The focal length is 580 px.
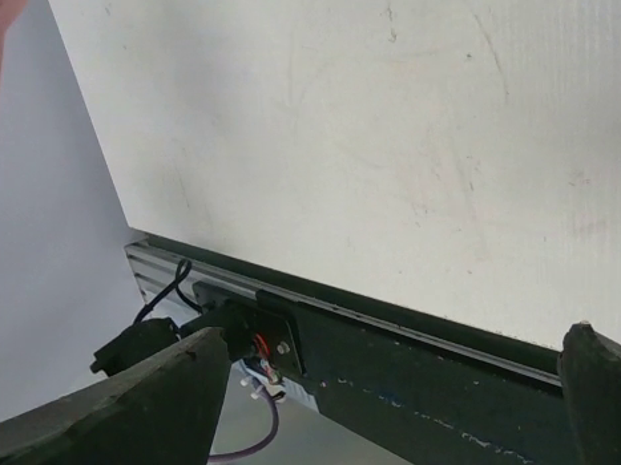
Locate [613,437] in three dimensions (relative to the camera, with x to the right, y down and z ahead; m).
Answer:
(0.060, 0.041, 0.104)

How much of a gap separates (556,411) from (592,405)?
255 millimetres

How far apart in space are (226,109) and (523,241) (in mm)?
303

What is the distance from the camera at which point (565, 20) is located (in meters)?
0.260

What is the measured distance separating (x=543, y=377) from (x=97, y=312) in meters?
0.698

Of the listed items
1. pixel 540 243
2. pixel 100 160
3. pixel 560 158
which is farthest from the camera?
pixel 100 160

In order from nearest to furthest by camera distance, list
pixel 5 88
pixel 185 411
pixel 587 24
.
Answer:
1. pixel 185 411
2. pixel 587 24
3. pixel 5 88

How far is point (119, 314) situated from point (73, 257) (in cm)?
10.9

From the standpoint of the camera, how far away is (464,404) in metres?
0.412

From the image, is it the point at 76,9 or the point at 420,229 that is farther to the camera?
the point at 76,9

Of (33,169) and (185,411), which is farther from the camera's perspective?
(33,169)

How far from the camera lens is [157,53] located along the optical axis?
589mm

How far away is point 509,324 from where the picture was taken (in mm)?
349

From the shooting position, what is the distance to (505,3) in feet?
0.922

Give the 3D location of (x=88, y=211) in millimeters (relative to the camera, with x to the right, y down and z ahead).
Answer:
(-302, -27, 851)

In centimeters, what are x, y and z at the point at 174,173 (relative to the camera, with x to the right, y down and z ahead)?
(-14.4, -6.3, 65.9)

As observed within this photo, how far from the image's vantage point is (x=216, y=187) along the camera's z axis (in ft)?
1.948

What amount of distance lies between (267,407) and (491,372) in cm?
38.0

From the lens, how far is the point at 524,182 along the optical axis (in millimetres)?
306

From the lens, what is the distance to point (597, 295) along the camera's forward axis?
0.292 metres

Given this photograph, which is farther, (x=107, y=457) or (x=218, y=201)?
(x=218, y=201)

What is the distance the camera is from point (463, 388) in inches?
15.99

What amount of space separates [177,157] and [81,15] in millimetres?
207
